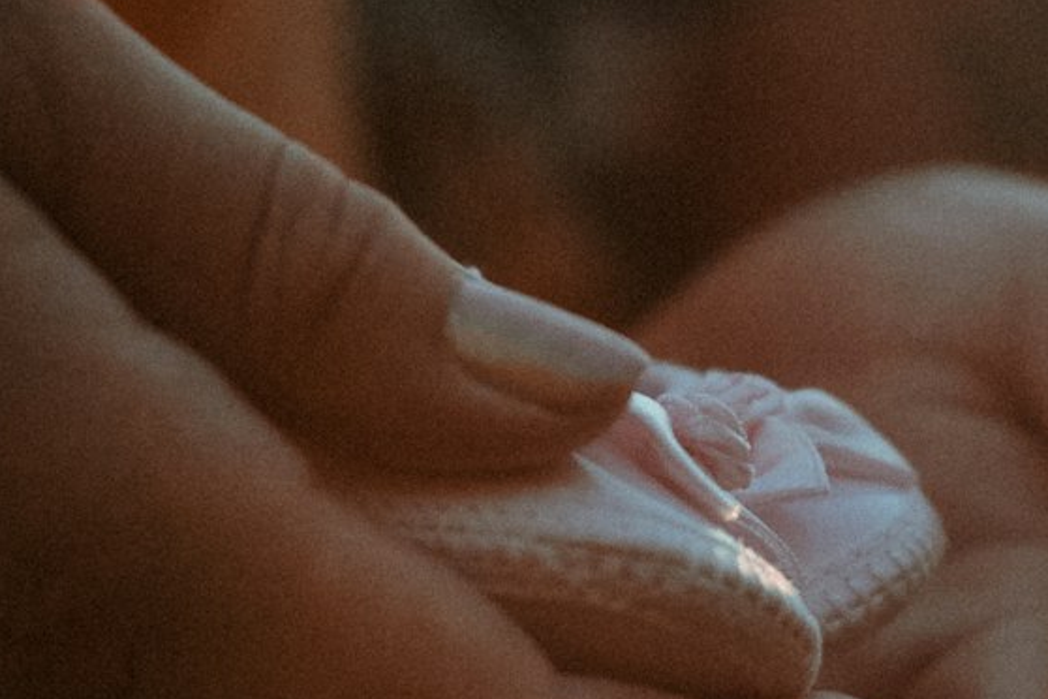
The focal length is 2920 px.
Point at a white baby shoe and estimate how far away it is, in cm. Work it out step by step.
Pixel: (695, 538)
Edge pixels: (376, 517), (938, 525)
Size in the image = sqrt((938 - 376)^2 + (525 - 517)^2) = 562 px
Physical size ≈ 5.0 cm
Distance = focal length * physical size / size in the image = 2920 * 5.0 / 562 = 26.0 cm
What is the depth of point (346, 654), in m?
0.239
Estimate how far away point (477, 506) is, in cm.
25.4
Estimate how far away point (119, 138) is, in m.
0.241
